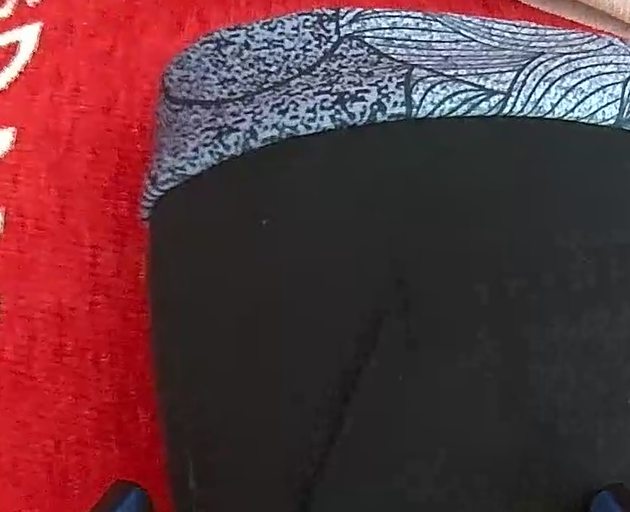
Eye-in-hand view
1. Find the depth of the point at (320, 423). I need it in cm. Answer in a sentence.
The depth of the point at (320, 423) is 9.9 centimeters.
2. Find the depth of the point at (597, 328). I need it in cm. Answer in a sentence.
The depth of the point at (597, 328) is 10.9 centimeters.
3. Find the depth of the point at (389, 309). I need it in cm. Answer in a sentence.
The depth of the point at (389, 309) is 10.5 centimeters.
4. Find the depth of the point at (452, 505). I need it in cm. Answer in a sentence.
The depth of the point at (452, 505) is 9.6 centimeters.
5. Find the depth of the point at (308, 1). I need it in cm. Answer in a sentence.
The depth of the point at (308, 1) is 17.9 centimeters.
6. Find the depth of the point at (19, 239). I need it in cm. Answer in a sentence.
The depth of the point at (19, 239) is 14.0 centimeters.
